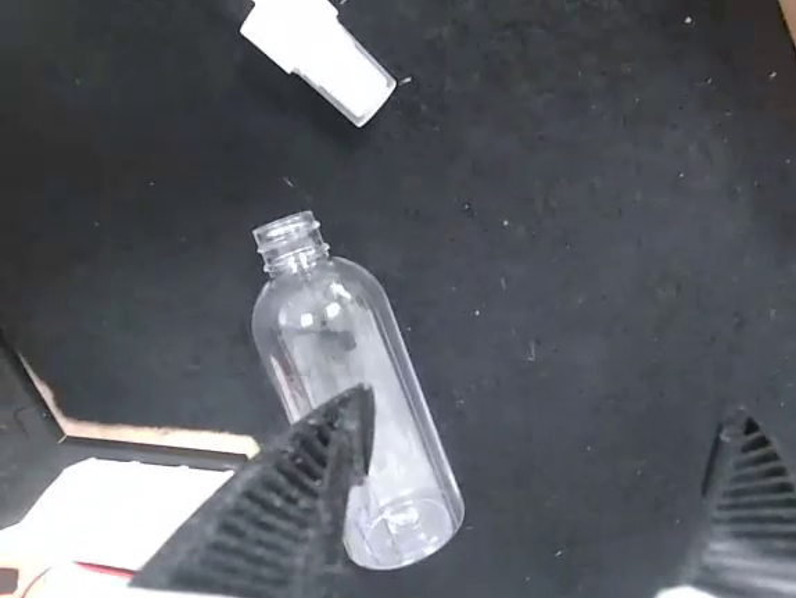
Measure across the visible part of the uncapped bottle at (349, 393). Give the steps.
True size ~ 11.4 cm
Endpoints: (280, 220), (417, 561)
Size in pixels = sqrt((417 - 280)**2 + (561 - 220)**2) = 367 px
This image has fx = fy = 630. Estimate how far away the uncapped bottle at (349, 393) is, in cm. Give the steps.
Distance = focal length * true size / size in pixels = 630 * 11.4 / 367 = 19.6 cm
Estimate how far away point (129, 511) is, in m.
0.20
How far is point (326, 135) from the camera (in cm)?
19.4
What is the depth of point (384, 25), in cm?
19.0
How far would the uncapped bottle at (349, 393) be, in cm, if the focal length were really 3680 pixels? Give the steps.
Distance = focal length * true size / size in pixels = 3680 * 11.4 / 367 = 114.3 cm
